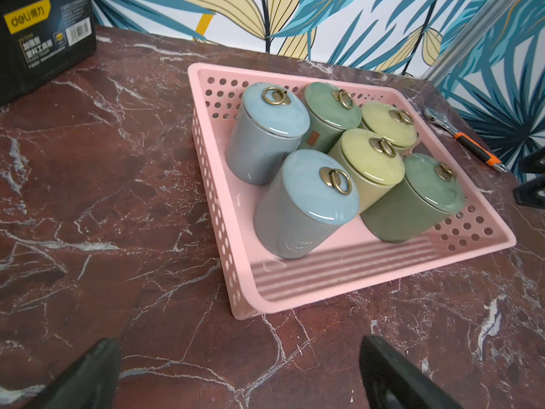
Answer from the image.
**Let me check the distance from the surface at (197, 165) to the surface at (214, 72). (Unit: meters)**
0.104 meters.

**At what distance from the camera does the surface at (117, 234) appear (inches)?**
9.0 inches.

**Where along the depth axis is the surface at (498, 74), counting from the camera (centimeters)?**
70.2 centimeters.

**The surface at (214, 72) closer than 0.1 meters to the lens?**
Nope.

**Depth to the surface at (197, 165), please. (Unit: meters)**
0.310 meters.

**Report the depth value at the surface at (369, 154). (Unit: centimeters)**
28.7 centimeters.

